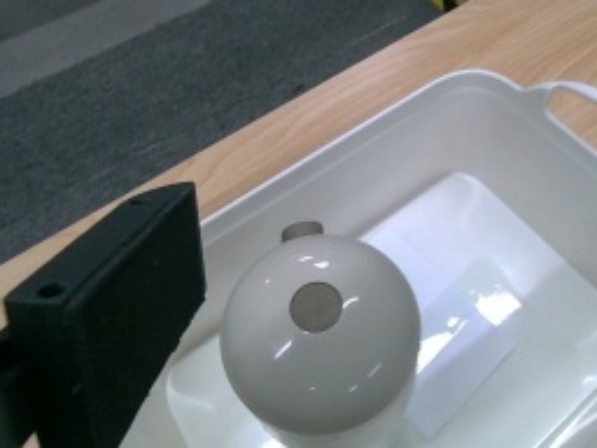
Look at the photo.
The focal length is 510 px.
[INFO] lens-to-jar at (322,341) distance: 135 millimetres
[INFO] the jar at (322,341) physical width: 55 millimetres
